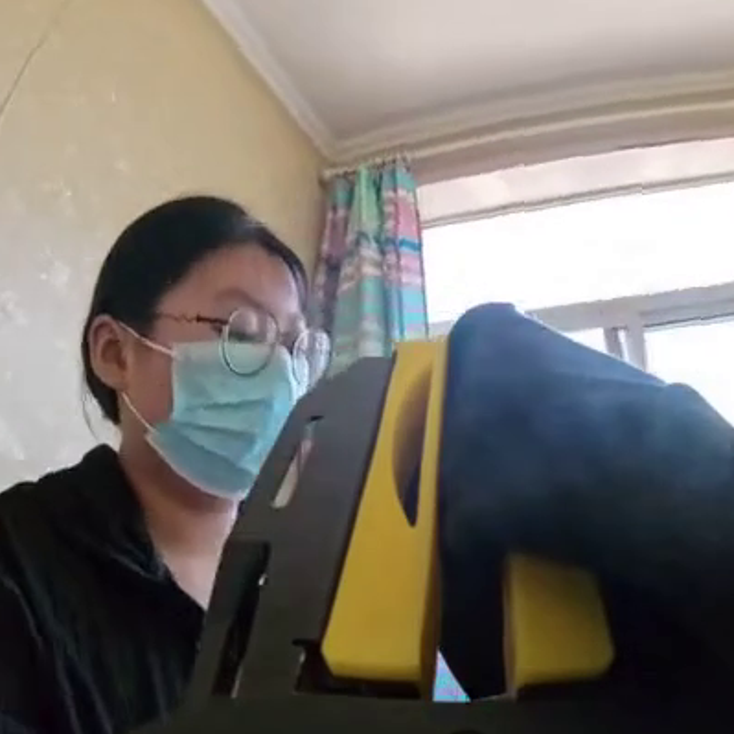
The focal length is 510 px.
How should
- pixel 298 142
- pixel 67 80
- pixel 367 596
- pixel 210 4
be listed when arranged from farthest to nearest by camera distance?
pixel 298 142
pixel 210 4
pixel 67 80
pixel 367 596

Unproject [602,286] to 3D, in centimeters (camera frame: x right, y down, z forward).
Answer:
(85.4, -29.8, 171.7)

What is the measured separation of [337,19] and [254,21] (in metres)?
0.275

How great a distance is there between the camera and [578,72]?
1576 millimetres

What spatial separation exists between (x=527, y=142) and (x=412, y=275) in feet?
2.193

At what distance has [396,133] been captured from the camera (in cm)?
188.5

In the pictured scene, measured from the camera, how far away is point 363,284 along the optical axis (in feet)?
5.442

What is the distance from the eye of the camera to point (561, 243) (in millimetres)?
1831

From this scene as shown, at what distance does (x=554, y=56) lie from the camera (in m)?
1.525

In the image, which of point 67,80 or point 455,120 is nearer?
point 67,80

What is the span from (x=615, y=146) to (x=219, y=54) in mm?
1390

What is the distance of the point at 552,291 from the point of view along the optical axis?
1785mm

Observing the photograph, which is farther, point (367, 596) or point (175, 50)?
point (175, 50)

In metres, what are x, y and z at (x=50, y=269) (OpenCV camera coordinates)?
(-0.631, -0.184, 0.915)

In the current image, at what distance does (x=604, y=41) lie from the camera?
143.0 centimetres

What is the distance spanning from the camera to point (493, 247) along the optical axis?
1.937m

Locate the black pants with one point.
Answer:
[688, 565]

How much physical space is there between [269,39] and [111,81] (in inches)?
27.66
